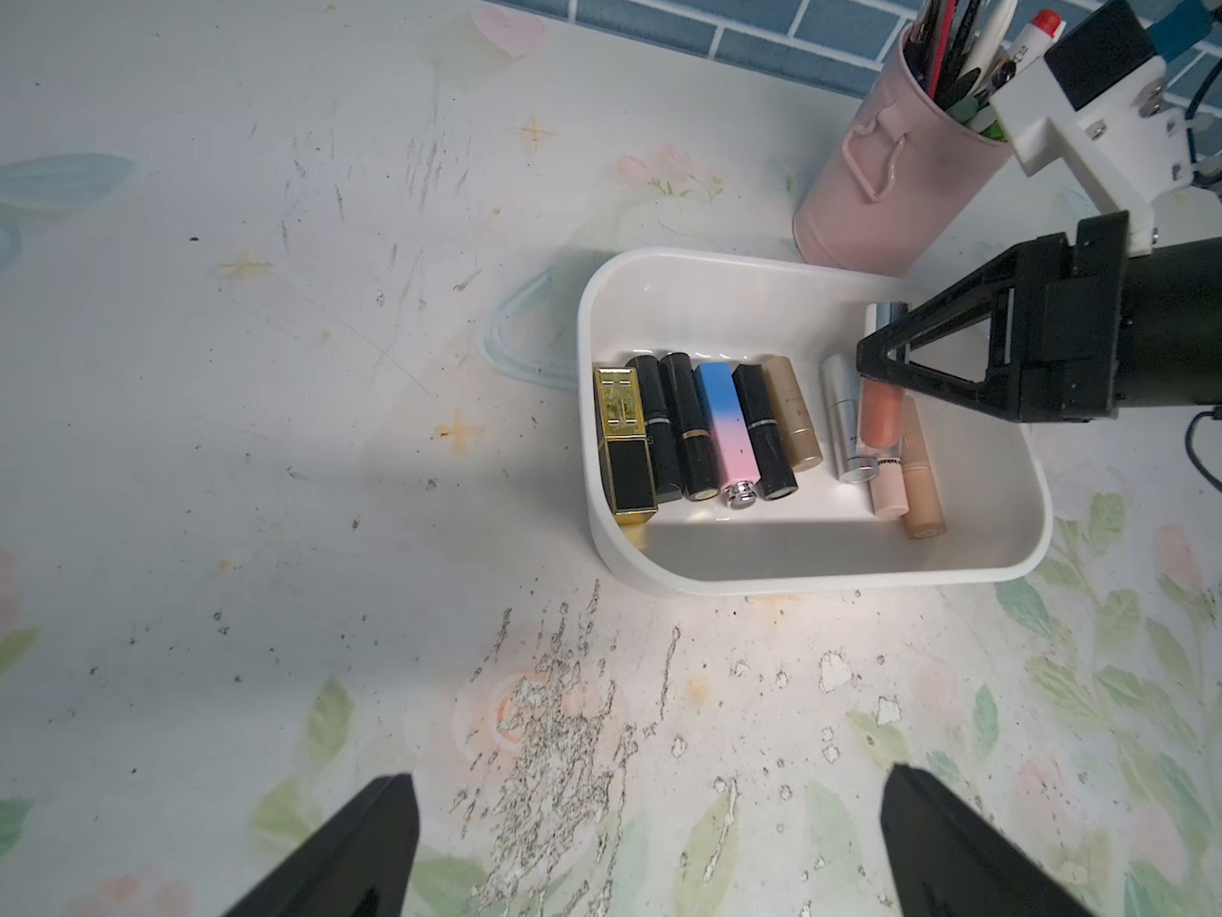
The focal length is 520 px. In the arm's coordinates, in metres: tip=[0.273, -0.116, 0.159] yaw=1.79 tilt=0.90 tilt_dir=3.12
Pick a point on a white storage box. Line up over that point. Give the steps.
White storage box: pixel (718, 307)
Where the gripper would land: (549, 743)
Error right in the picture ≈ 0.077 m
Error up in the picture ≈ 0.214 m
Picture right, in the arm's axes = (cos(yaw), sin(yaw)) = (cos(1.79), sin(1.79)) = (-0.217, 0.976)
Picture up, in the arm's axes = (-sin(yaw), cos(yaw)) = (-0.976, -0.217)
Move = error right × picture right + error up × picture up = 0.077 × (-0.217, 0.976) + 0.214 × (-0.976, -0.217) = (-0.226, 0.029) m
Target = tip + move = (0.273, -0.116) + (-0.226, 0.029) = (0.047, -0.087) m
Length of the move = √((-0.226)² + 0.029²) = 0.228 m
Lined up to begin with (within 0.02 m)? 0.228 ≥ 0.02, so no
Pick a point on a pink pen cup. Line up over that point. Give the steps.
Pink pen cup: pixel (908, 168)
Where the gripper would land: (549, 743)
Error right in the picture ≈ 0.176 m
Error up in the picture ≈ 0.285 m
Picture right, in the arm's axes = (cos(yaw), sin(yaw)) = (cos(1.79), sin(1.79)) = (-0.217, 0.976)
Picture up, in the arm's axes = (-sin(yaw), cos(yaw)) = (-0.976, -0.217)
Move = error right × picture right + error up × picture up = 0.176 × (-0.217, 0.976) + 0.285 × (-0.976, -0.217) = (-0.316, 0.110) m
Target = tip + move = (0.273, -0.116) + (-0.316, 0.110) = (-0.043, -0.006) m
Length of the move = √((-0.316)² + 0.110²) = 0.335 m
Lined up to begin with (within 0.02 m)? 0.335 ≥ 0.02, so no
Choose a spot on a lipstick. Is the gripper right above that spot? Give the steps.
Lipstick: pixel (775, 483)
Where the gripper would land: (549, 743)
Error right in the picture ≈ 0.114 m
Error up in the picture ≈ 0.122 m
Picture right, in the arm's axes = (cos(yaw), sin(yaw)) = (cos(1.79), sin(1.79)) = (-0.217, 0.976)
Picture up, in the arm's axes = (-sin(yaw), cos(yaw)) = (-0.976, -0.217)
Move = error right × picture right + error up × picture up = 0.114 × (-0.217, 0.976) + 0.122 × (-0.976, -0.217) = (-0.144, 0.085) m
Target = tip + move = (0.273, -0.116) + (-0.144, 0.085) = (0.129, -0.031) m
Length of the move = √((-0.144)² + 0.085²) = 0.167 m
Lined up (within 0.02 m)? 0.167 ≥ 0.02, so no
